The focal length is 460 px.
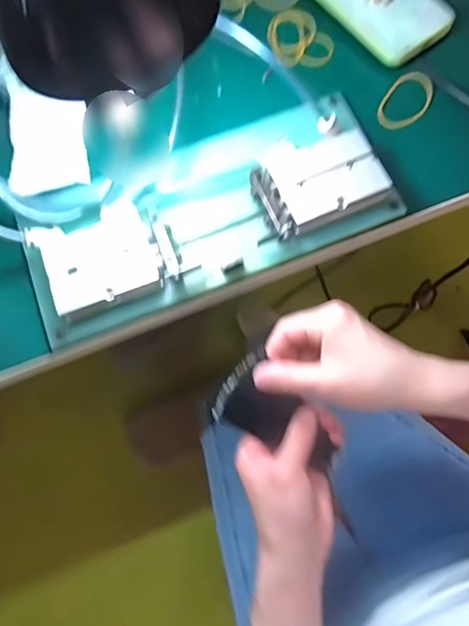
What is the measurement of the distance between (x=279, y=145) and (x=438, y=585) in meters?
0.382

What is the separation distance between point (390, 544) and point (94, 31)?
21.09 inches

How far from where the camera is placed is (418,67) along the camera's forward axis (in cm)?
39.1

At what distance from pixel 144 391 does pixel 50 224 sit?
0.762 m

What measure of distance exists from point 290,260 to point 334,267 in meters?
0.783

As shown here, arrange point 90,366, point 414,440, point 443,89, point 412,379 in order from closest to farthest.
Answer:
point 412,379 → point 443,89 → point 414,440 → point 90,366

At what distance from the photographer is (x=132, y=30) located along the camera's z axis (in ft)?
0.695

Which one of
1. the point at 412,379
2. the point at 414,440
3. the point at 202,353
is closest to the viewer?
the point at 412,379

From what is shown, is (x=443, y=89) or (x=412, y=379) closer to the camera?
(x=412, y=379)

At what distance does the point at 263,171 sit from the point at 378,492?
1.266 feet

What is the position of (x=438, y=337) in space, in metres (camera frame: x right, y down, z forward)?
(0.453, 0.055, 1.030)

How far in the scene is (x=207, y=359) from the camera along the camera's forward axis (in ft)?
3.641

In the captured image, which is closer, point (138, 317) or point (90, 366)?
point (138, 317)

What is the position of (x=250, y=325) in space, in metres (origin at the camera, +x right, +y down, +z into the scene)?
(0.035, 0.028, 1.039)

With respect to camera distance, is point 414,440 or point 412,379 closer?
point 412,379

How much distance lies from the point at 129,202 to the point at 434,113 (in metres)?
0.258

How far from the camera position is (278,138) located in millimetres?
358

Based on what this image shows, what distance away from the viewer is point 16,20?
20.0 cm

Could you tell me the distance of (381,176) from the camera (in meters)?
0.336

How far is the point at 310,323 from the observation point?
1.055 ft

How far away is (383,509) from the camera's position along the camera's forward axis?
0.518m

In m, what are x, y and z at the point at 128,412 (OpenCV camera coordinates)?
(-0.238, 0.223, 1.038)

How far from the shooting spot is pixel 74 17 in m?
0.202
